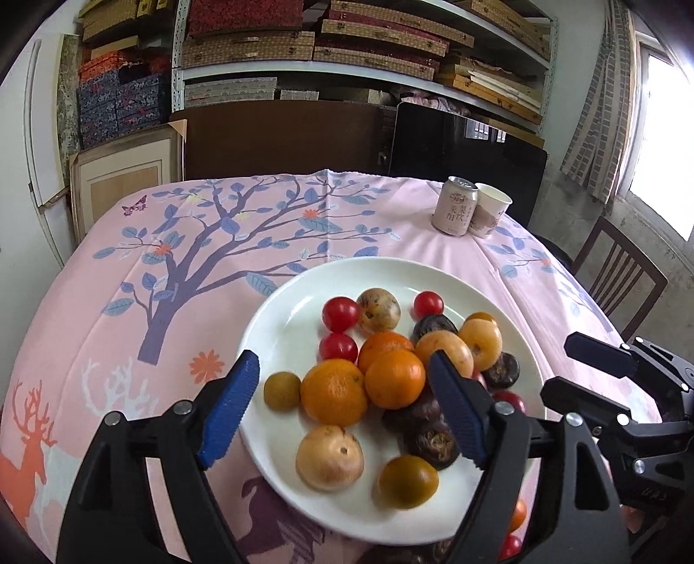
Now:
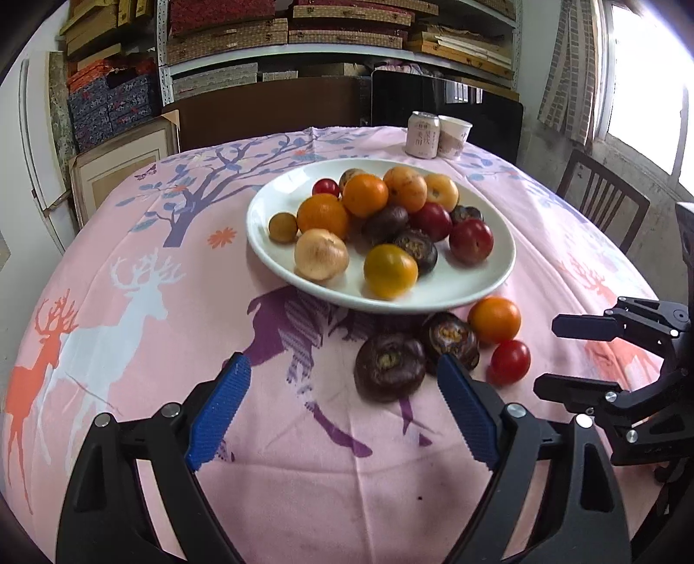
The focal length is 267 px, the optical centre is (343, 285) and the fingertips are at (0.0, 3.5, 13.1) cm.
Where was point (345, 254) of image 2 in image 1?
[359, 463]
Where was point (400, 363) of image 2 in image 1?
out of view
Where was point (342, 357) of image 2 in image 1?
[343, 554]
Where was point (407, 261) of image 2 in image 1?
[428, 476]
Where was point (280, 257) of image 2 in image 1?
[278, 436]
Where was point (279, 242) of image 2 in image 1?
[278, 410]
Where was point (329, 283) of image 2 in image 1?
[336, 494]
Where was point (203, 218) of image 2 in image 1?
[185, 319]
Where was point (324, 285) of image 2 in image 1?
[330, 498]
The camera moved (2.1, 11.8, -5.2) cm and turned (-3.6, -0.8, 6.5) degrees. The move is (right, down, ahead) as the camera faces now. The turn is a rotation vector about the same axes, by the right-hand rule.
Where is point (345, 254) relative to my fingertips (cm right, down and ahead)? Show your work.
Match in image 1: (359, 463)
Lens distortion: too large to triangulate
Depth ≈ 19.4 cm
Right of the camera = (x − centre x) × depth ÷ focal length = (345 − 343) × 19.4 ÷ 267 = 0.1 cm
Down from the camera = (y − centre y) × depth ÷ focal length = (254 − 285) × 19.4 ÷ 267 = -2.3 cm
From the fingertips = (right, down, depth) − fingertips = (0.1, -2.3, 19.4) − (0.0, 3.5, 13.1) = (0.1, -5.8, 6.3) cm
Is that point where the fingertips would close? no
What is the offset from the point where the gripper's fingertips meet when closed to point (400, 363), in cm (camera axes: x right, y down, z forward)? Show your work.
Match in image 1: out of view, so can't triangulate
Depth ≈ 14.4 cm
Right of the camera ≈ 3.2 cm
Down from the camera ≈ 4.4 cm
From the fingertips = (right, down, depth) − fingertips = (3.2, 4.4, 14.4) − (0.0, 3.5, 13.1) = (3.2, 0.9, 1.3) cm
Is that point where the fingertips would close? maybe
